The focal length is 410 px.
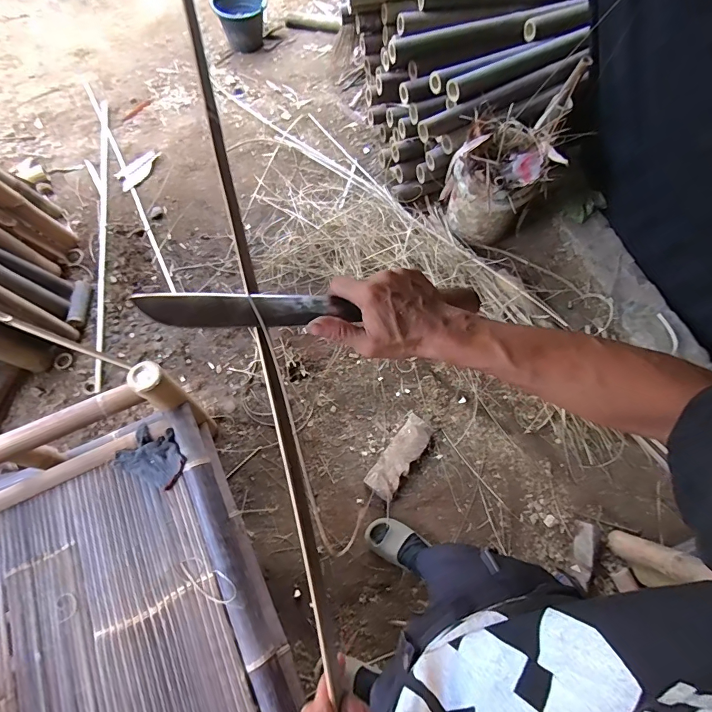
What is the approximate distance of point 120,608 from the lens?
0.899 meters

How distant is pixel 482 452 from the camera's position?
140.5 cm

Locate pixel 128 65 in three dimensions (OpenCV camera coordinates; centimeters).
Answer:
(-115.2, -147.3, 207.2)

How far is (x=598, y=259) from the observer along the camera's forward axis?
1.660 metres

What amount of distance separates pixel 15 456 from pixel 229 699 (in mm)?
720

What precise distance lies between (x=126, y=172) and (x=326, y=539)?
1.747 meters

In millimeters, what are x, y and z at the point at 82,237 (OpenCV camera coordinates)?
(-1112, -481, 1664)

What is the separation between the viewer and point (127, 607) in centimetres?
89.9

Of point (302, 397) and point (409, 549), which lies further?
point (302, 397)

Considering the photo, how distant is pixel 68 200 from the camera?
1.735 m

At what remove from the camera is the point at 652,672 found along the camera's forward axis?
249mm

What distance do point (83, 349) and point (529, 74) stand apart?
5.788ft

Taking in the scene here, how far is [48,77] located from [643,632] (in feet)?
9.672

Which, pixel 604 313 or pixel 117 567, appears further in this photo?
pixel 604 313

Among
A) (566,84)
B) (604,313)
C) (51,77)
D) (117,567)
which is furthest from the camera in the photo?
(51,77)

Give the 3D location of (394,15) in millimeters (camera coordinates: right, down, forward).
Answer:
(155, -1359, 1634)

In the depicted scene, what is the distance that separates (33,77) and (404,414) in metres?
2.471

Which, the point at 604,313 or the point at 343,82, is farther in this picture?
the point at 343,82

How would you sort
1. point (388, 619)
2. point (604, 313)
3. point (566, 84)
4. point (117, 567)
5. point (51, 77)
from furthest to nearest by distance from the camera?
point (51, 77)
point (604, 313)
point (566, 84)
point (388, 619)
point (117, 567)

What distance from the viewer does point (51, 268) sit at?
4.984 ft

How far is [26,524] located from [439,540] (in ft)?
3.635

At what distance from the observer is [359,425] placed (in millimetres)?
1433

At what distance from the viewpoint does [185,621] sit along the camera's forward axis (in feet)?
2.943
